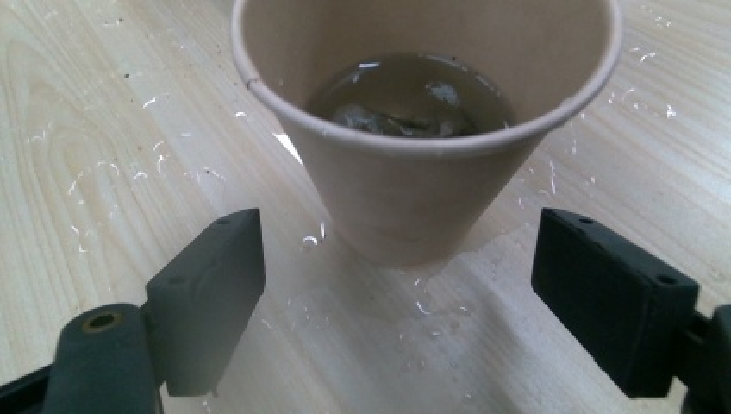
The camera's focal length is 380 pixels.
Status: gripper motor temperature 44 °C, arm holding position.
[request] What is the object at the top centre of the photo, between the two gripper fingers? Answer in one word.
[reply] Cup
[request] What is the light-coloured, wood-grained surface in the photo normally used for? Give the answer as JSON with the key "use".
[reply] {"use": "supporting objects placed on it"}
[request] i need the depth for the cup at pixel (421,163)
[reply] about 6.1 cm
[request] Which object, point (326,269) or point (145,138), has more distance to the camera?
[reply] point (145,138)
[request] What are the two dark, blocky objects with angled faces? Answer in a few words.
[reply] The robot gripper's fingers
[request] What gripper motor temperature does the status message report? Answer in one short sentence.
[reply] The gripper motor temperature is 44 °C.
[request] What depth would a depth sensor at the camera report for point (476,31)?
[reply] about 10.7 cm
